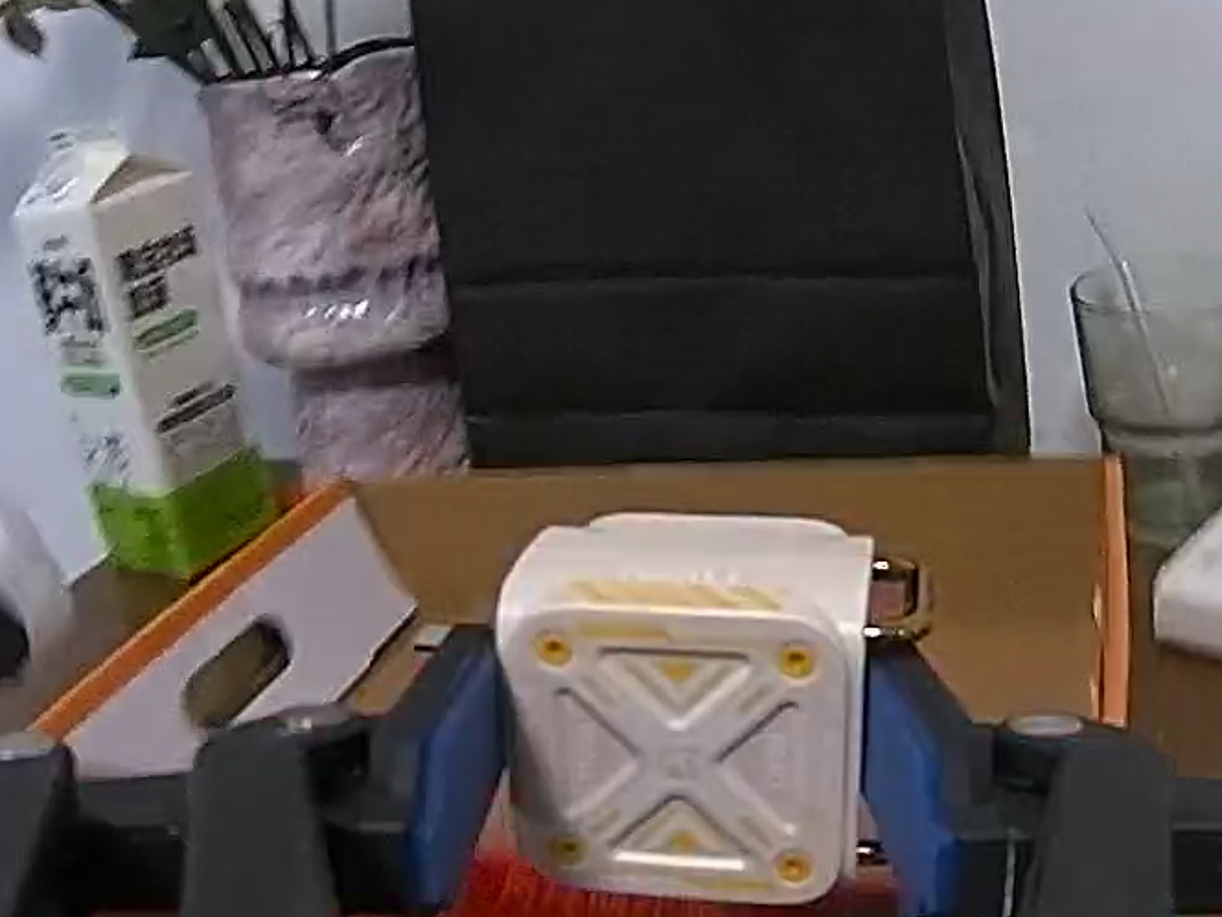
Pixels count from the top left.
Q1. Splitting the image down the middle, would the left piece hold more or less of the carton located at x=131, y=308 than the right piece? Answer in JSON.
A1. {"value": "more"}

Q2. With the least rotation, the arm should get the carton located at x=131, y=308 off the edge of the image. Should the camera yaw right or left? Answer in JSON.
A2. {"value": "right"}

